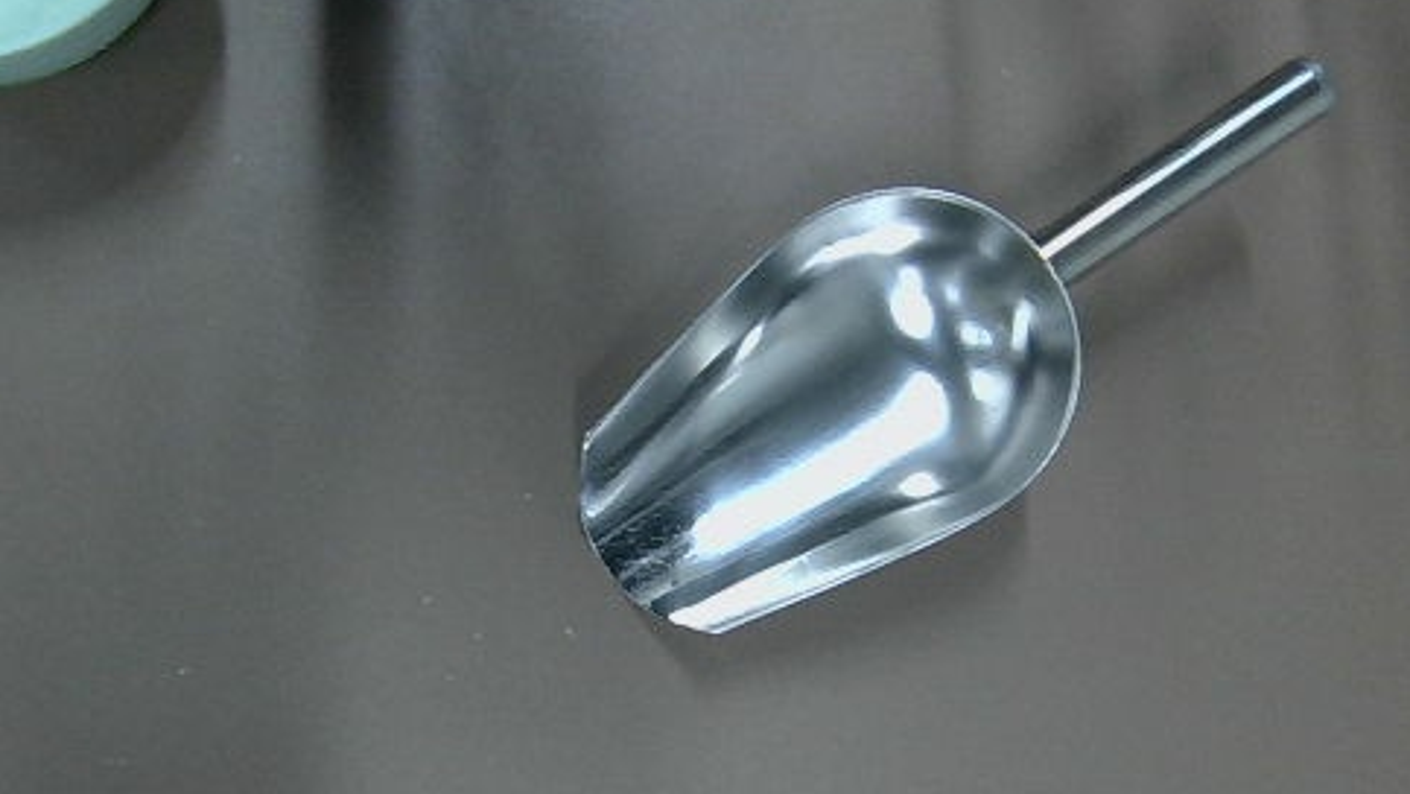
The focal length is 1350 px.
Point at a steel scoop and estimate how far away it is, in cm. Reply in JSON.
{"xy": [871, 389], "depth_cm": 38.3}
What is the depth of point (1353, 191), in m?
0.42
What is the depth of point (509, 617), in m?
0.40
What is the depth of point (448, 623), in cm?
40.0
